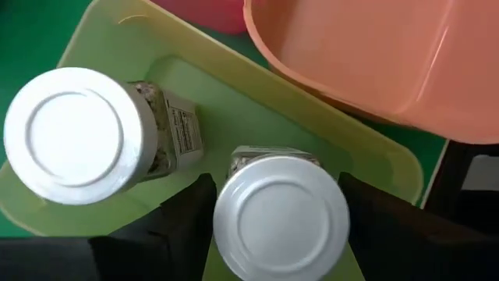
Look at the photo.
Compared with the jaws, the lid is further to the left in the image.
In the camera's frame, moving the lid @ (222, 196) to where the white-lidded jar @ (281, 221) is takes 0.018 m to the right, 0.007 m down and 0.002 m back.
